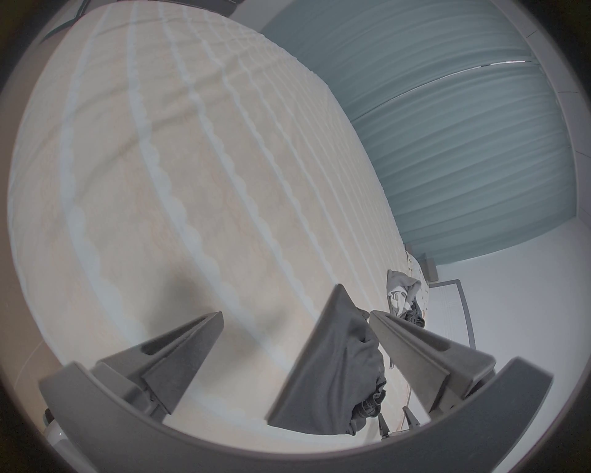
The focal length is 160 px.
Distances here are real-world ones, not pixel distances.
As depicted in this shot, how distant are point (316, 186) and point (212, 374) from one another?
306mm

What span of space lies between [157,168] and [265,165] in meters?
0.13

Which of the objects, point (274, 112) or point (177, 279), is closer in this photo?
point (177, 279)

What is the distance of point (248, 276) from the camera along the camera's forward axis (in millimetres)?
149

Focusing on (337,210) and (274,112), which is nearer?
(274,112)

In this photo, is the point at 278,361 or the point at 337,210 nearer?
the point at 278,361

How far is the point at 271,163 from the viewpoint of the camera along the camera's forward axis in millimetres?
214

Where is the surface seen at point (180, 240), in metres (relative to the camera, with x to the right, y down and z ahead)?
(-0.091, 0.003, 0.110)

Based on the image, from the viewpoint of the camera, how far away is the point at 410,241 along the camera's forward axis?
1.43m

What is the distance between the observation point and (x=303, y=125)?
1.092 ft

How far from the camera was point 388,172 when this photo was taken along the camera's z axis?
125.0 centimetres

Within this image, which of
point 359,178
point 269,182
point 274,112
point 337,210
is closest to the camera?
point 269,182

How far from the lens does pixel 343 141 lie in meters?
0.58

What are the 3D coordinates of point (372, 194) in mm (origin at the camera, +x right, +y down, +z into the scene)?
(360, -194, 685)

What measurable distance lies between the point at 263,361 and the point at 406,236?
175.4 centimetres

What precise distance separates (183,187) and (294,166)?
181 millimetres

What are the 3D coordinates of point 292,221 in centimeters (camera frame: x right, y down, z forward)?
(-0.3, -2.1, 21.7)

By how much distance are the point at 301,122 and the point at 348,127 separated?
706 millimetres

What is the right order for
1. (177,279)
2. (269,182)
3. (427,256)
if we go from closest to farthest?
(177,279), (269,182), (427,256)

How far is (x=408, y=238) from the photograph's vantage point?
142.6cm

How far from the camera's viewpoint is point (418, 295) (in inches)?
32.23

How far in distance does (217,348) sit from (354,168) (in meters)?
0.63

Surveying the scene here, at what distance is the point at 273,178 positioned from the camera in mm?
210
